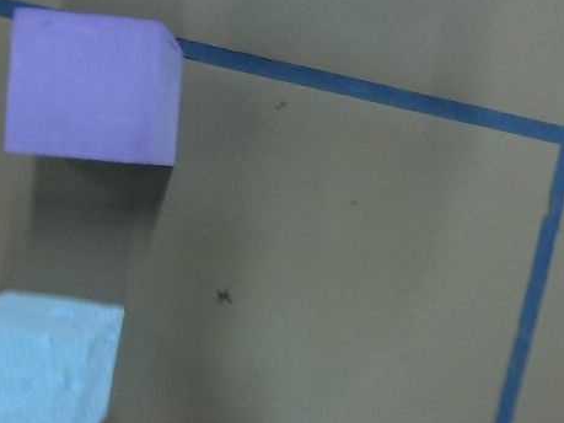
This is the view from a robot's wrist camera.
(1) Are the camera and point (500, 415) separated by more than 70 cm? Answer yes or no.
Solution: no
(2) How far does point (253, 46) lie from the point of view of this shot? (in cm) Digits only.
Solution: 29.3
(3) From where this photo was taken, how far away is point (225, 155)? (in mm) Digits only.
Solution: 297
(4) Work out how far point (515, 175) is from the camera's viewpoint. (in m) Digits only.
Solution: 0.300
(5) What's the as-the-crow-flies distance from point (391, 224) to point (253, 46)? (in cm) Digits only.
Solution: 11.8
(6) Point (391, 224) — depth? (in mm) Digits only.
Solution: 301
